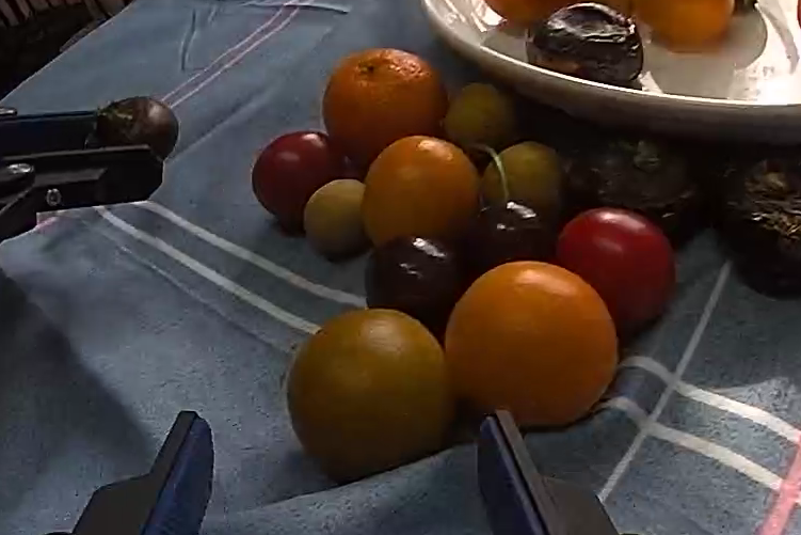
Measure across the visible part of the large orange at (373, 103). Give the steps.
Actual size ≈ 4.4 cm
Edge pixels: (325, 127), (438, 73)
Apparent size = √((438 − 325)² + (127 − 73)²) = 125 px
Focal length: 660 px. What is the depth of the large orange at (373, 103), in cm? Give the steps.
Distance = focal length × actual size ÷ apparent size = 660 × 4.4 ÷ 125 = 23.2 cm
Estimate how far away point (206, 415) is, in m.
0.17
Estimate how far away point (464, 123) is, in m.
0.21
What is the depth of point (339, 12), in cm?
35.7
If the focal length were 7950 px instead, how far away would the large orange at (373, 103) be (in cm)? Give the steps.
Distance = focal length × actual size ÷ apparent size = 7950 × 4.4 ÷ 125 = 279.8 cm
